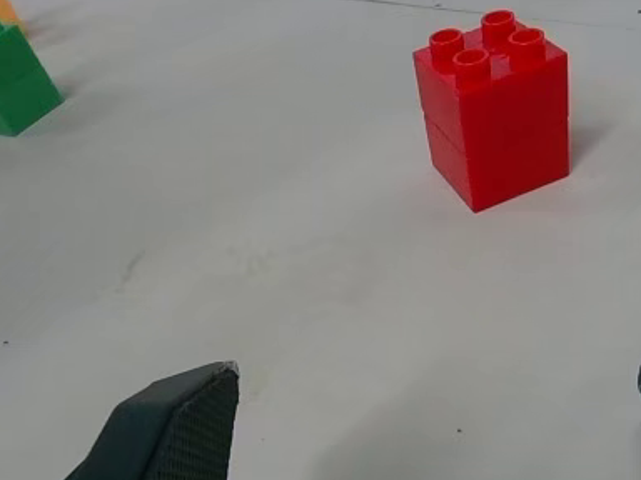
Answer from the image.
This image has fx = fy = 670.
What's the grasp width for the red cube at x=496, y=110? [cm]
3.9 centimeters, roughly.
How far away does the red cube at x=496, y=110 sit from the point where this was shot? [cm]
Somewhere near 16.2 centimeters.
